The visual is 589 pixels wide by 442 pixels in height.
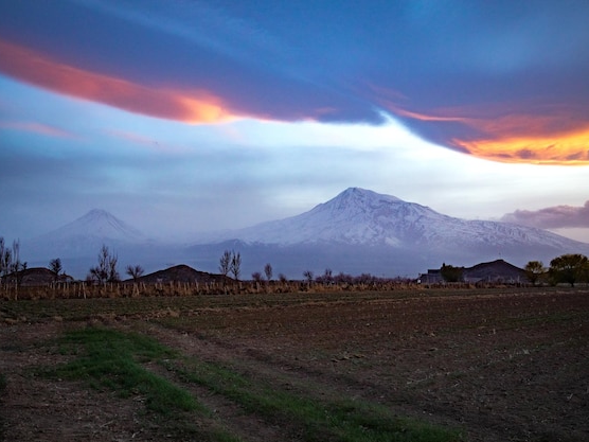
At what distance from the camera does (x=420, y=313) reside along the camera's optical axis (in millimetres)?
34111

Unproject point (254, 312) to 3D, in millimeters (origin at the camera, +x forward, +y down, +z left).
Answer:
(36706, 6545, 2841)

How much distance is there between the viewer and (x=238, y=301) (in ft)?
157

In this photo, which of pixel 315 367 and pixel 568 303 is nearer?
pixel 315 367

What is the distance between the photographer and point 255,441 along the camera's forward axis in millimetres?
8526

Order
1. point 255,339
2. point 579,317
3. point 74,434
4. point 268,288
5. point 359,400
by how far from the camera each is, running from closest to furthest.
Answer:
point 74,434
point 359,400
point 255,339
point 579,317
point 268,288

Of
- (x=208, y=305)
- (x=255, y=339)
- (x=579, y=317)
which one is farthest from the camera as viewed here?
(x=208, y=305)

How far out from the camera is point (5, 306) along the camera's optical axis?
38076 millimetres

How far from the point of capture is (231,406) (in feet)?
35.2

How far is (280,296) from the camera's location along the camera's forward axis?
193ft

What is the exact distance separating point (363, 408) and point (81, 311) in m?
29.9

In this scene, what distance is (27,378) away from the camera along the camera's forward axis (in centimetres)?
1295

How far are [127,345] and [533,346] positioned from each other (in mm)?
15133

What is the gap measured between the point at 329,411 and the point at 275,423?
133 cm

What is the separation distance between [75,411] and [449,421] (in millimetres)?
7281

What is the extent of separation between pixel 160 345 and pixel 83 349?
2759 millimetres

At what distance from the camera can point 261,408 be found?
1042cm

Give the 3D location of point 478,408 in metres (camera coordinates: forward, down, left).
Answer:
(10.63, 3.92, -3.84)

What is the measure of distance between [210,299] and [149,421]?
4202cm

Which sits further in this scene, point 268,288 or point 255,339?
point 268,288

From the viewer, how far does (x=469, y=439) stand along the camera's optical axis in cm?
873

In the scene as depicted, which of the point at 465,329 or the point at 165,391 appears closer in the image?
the point at 165,391

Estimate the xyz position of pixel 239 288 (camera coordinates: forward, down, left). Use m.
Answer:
(70.94, 9.42, 7.54)
